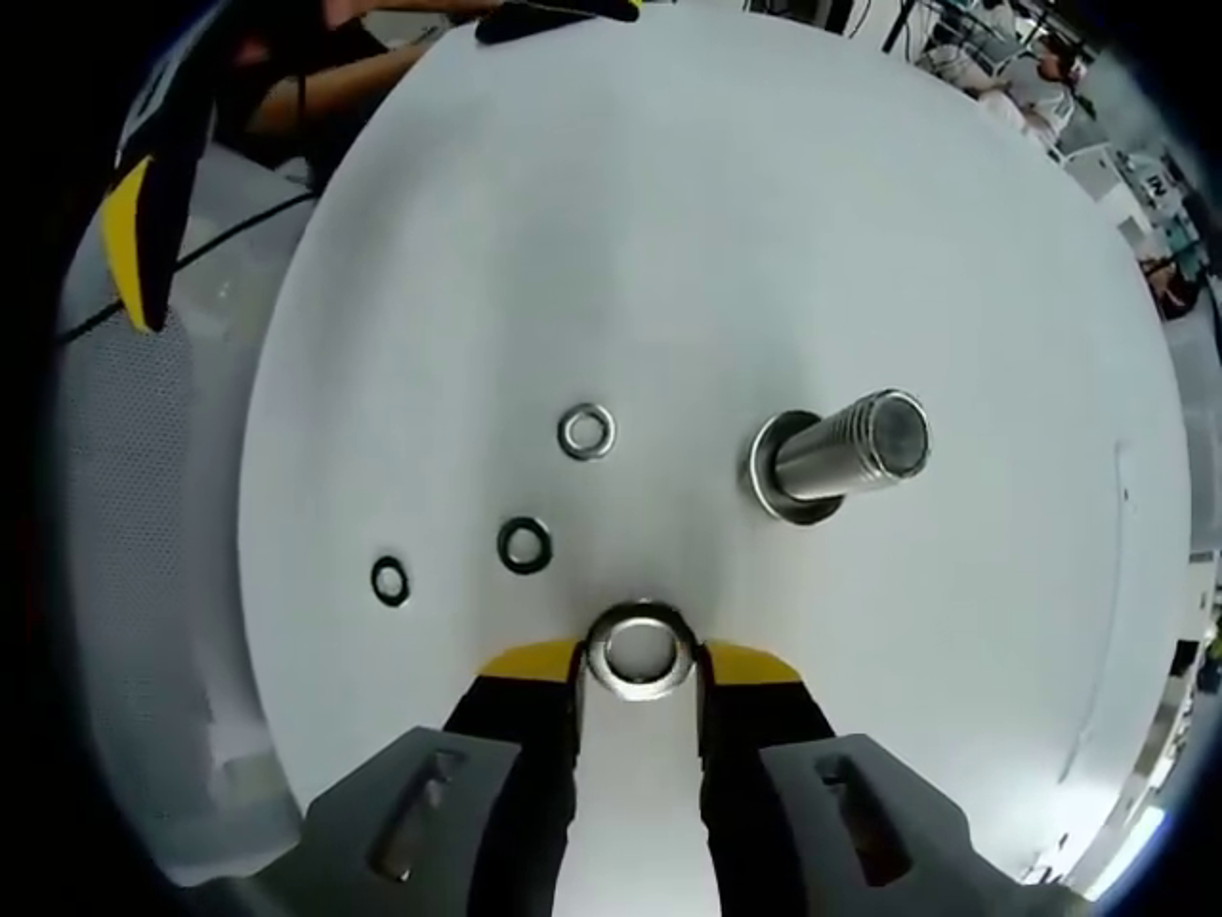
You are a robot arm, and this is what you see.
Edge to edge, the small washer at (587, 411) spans 19 mm.
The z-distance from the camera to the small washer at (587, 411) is 133 mm.
